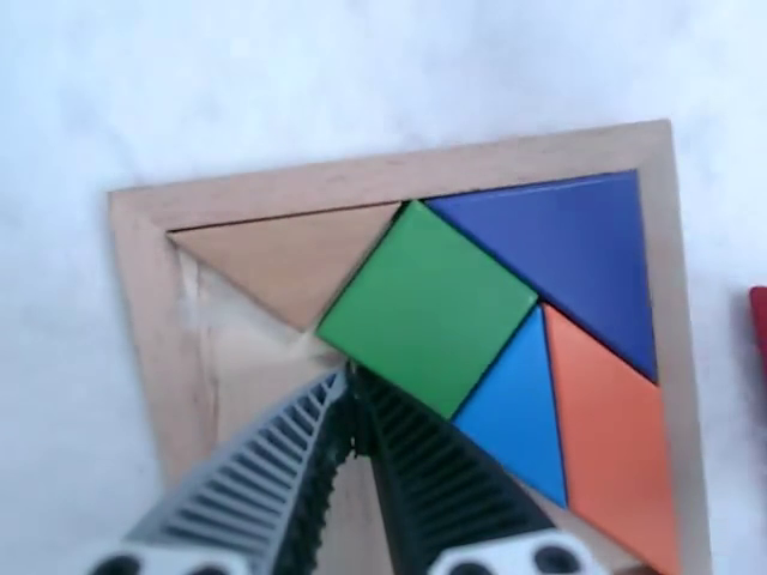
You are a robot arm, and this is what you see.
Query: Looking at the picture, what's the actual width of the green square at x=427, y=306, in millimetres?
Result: 35 mm
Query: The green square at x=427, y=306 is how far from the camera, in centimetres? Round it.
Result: 12 cm
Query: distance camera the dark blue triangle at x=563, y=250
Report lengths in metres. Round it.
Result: 0.12 m
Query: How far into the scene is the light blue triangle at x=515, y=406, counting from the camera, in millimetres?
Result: 121 mm
